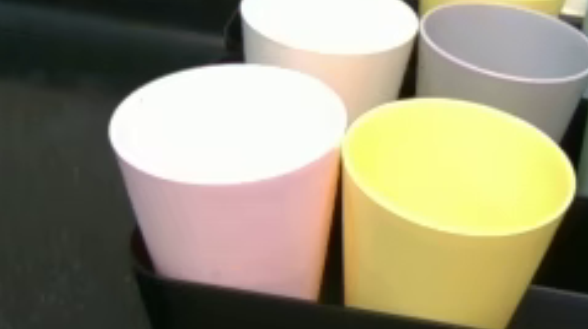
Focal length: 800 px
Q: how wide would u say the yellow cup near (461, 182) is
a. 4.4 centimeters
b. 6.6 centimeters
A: b.
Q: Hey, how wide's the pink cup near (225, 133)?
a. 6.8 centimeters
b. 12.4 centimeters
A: a.
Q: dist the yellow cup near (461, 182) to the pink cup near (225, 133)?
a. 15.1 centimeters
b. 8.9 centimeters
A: b.
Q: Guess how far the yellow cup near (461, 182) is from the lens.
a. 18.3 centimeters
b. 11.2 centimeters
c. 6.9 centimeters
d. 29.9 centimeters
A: d.
